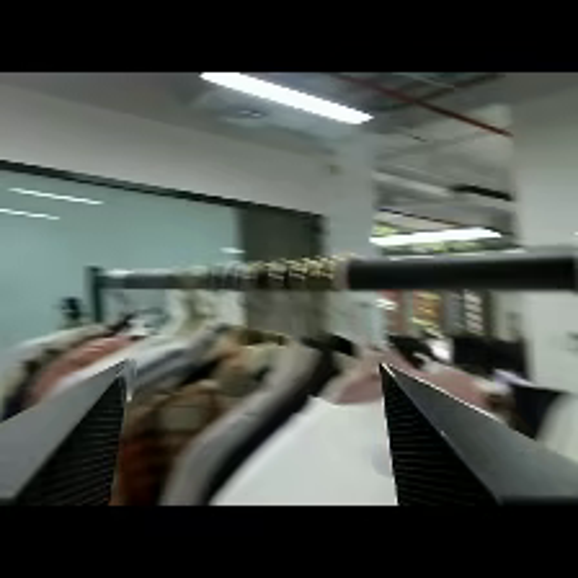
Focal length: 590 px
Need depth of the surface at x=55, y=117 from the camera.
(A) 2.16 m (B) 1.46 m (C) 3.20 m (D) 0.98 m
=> (C)
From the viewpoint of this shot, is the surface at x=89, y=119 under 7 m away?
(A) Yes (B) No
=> (A)
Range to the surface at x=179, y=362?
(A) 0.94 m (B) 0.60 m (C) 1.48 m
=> (B)
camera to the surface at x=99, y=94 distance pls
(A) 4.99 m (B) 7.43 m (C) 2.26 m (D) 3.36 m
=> (D)
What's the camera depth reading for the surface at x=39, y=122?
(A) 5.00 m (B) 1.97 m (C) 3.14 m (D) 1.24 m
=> (C)
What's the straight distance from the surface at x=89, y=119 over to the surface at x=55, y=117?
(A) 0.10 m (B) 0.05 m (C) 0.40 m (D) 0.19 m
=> (D)
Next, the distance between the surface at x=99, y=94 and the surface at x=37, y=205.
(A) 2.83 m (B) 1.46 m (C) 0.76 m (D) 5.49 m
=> (C)
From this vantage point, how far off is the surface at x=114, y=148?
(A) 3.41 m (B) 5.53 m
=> (A)
